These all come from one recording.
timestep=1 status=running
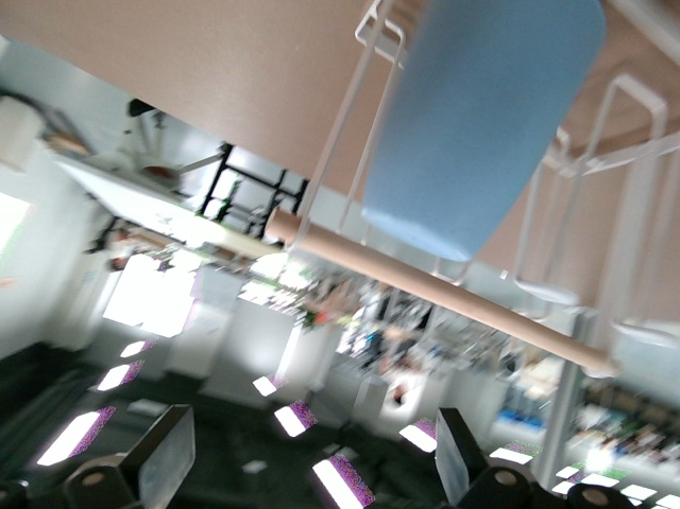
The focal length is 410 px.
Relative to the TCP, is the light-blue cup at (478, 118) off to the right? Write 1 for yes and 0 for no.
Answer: 1
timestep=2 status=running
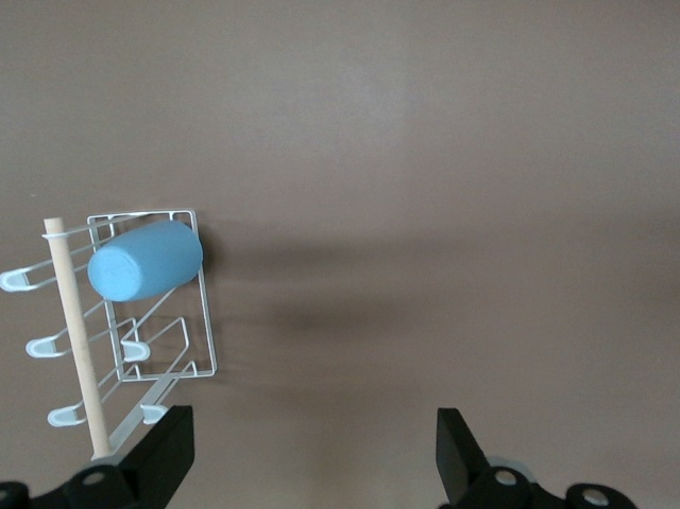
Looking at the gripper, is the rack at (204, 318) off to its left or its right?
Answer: Left
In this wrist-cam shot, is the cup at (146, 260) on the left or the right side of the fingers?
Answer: Left
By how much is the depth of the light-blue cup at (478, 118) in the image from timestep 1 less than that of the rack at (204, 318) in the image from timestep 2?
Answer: 39.6 cm
